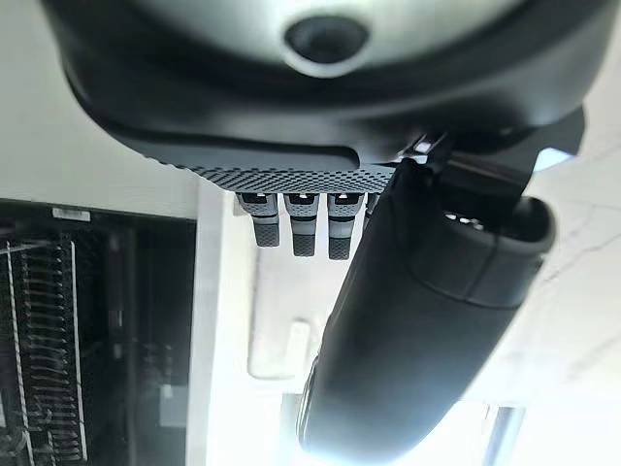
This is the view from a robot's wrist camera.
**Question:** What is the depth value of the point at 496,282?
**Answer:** 2.1 in

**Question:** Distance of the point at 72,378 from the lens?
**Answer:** 20.8 in

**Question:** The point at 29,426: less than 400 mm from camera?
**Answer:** No

